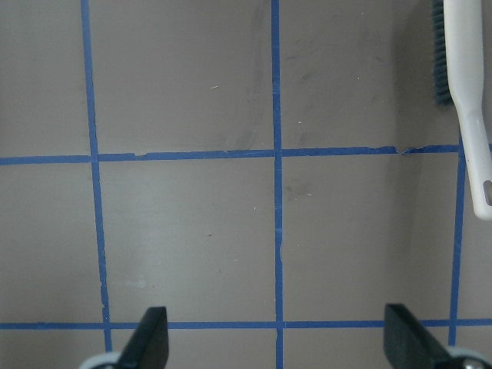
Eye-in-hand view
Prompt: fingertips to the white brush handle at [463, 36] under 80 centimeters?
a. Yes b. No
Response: a

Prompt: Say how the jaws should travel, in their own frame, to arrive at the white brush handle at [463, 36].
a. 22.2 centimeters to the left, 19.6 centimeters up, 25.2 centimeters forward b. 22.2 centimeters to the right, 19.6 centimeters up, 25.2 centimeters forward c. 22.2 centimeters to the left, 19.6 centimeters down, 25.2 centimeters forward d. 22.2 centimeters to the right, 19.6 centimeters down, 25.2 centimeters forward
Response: b

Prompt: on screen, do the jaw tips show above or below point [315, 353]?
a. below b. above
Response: b

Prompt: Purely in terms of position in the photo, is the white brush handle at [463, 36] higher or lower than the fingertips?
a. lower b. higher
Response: b

